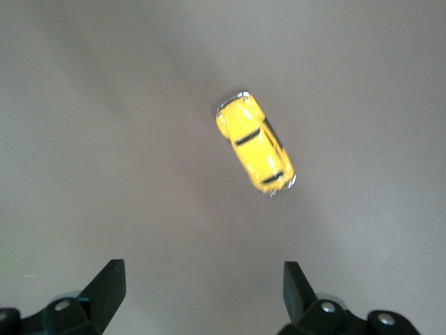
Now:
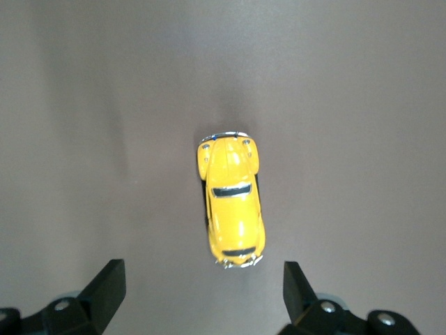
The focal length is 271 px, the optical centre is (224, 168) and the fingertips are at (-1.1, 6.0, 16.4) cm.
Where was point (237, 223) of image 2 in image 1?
[265, 158]
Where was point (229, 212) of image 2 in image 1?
[253, 153]
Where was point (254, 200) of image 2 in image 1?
[267, 138]
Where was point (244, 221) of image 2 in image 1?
[271, 155]
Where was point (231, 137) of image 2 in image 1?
[234, 100]
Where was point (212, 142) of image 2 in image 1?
[223, 110]
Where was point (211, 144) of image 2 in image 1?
[223, 112]
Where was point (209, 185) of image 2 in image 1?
[232, 141]
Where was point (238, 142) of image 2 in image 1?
[240, 102]
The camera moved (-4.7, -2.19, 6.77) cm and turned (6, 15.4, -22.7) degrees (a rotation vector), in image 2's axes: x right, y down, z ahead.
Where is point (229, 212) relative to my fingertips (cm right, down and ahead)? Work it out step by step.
In image 1: (253, 153)
Lens distortion: small
With the camera's turn undone = (253, 153) rotated by (-6, -15.4, 22.7) degrees = (179, 179)
Disparity in x = 179 - 229 = -50 px
Pixels from centre = 179 - 224 = -45 px
Depth = (focal length · move right - pixels from centre · move ahead) / disparity = (271 · (-4.7) - (-45) · 6.77) / (-50) = (-1273.7 - (-304.65)) / (-50) = -969.05 / (-50) = 19.4 cm
Right of the camera = (x - centre x) · depth / focal length = (229 - 224) · 19.4 / 271 = 0.4 cm
Down from the camera = (y - centre y) · depth / focal length = (212 - 168) · 19.4 / 271 = 3.1 cm
Offset = (right, down, depth) - fingertips = (0.4, 3.1, 19.4) - (-1.1, 6.0, 16.4) = (1.5, -2.9, 3.0) cm
Between the fingers? no
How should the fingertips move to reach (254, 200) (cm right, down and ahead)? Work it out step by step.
In image 1: (267, 138)
Lens distortion: small
With the camera's turn undone = (267, 138) rotated by (-6, -15.4, 22.7) degrees = (198, 171)
Disparity in x = 198 - 254 = -56 px
Pixels from centre = 198 - 224 = -26 px
Depth = (focal length · move right - pixels from centre · move ahead) / disparity = (271 · (-4.7) - (-26) · 6.77) / (-56) = (-1273.7 - (-176.02)) / (-56) = -1097.68 / (-56) = 19.6 cm
Right of the camera = (x - centre x) · depth / focal length = (254 - 224) · 19.6 / 271 = 2.2 cm
Down from the camera = (y - centre y) · depth / focal length = (200 - 168) · 19.6 / 271 = 2.3 cm
Offset = (right, down, depth) - fingertips = (2.2, 2.3, 19.6) - (-1.1, 6.0, 16.4) = (3.3, -3.7, 3.2) cm
Between the fingers? no
